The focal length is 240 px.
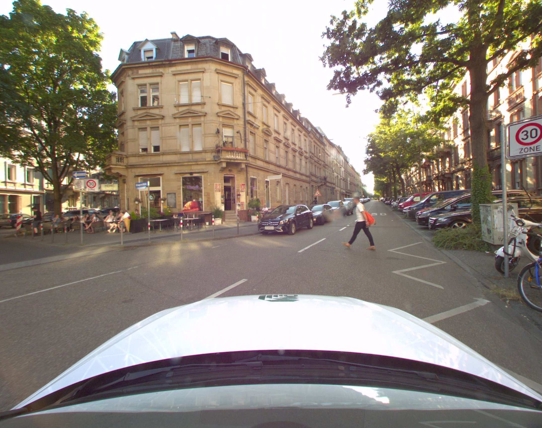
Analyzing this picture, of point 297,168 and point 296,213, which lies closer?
point 296,213

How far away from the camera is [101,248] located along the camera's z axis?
408 inches

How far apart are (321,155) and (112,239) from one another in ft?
132

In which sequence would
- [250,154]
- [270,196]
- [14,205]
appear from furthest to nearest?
[14,205]
[270,196]
[250,154]

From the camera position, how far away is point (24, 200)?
2994cm

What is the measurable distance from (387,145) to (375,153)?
412 inches

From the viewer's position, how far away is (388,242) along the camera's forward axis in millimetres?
8946

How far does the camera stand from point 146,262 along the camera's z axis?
718 cm

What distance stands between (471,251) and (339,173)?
64411mm

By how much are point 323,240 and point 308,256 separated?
9.62 ft

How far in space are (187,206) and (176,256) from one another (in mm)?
11500

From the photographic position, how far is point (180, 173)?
731 inches

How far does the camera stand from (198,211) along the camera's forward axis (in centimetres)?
1860

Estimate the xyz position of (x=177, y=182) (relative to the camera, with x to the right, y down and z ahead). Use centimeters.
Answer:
(-722, -241, 1862)

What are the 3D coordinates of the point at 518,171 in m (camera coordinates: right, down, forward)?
(19.42, -3.28, 18.54)

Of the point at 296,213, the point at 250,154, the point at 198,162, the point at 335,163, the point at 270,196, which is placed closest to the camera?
the point at 296,213

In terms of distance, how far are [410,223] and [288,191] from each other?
15988 millimetres

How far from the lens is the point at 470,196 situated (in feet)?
26.0

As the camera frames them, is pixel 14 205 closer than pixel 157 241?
No

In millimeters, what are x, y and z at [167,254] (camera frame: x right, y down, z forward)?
(-3498, 1345, 8294)

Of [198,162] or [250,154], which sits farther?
[250,154]

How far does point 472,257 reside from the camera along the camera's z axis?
19.7ft

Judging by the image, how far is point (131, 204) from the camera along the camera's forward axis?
19.1 m
